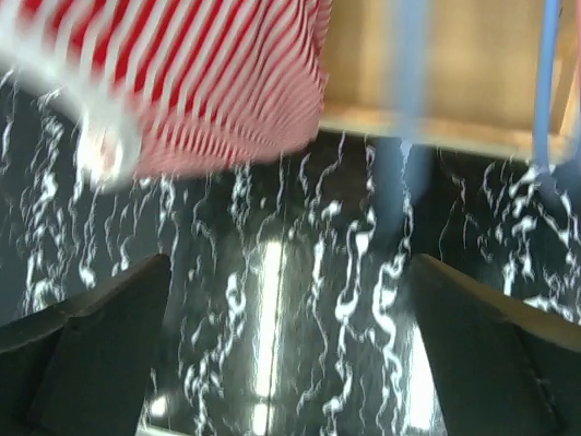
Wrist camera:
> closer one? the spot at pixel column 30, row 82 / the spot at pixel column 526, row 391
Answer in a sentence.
When the spot at pixel column 30, row 82 and the spot at pixel column 526, row 391 are compared by distance to the camera, the closer is the spot at pixel column 526, row 391.
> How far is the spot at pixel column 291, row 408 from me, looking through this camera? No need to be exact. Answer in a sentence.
From the viewpoint of this photo, the spot at pixel column 291, row 408 is 19 inches away.
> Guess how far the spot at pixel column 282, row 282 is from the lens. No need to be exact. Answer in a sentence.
The spot at pixel column 282, row 282 lies at roughly 19 inches from the camera.
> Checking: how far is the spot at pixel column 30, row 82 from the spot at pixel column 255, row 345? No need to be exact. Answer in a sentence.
The direct distance between the spot at pixel column 30, row 82 and the spot at pixel column 255, row 345 works out to 19 inches.
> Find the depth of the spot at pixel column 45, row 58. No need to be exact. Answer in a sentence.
Looking through the camera, the spot at pixel column 45, row 58 is about 5 inches away.
